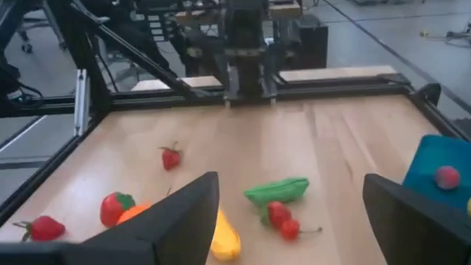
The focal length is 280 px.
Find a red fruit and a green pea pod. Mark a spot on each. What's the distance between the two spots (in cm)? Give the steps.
Red fruit: pixel (119, 202), depth ≈ 38.2 cm
Green pea pod: pixel (284, 191), depth ≈ 40.0 cm
Gap in the image plane ≈ 22.7 cm
Depth gap = 40.0 - 38.2 = 1.8 cm
Distance = √(gap in the image plane² + depth gap²) = √(22.7² + 1.8²) = 22.8 cm
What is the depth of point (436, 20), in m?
4.57
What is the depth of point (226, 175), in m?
0.47
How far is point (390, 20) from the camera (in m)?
4.70
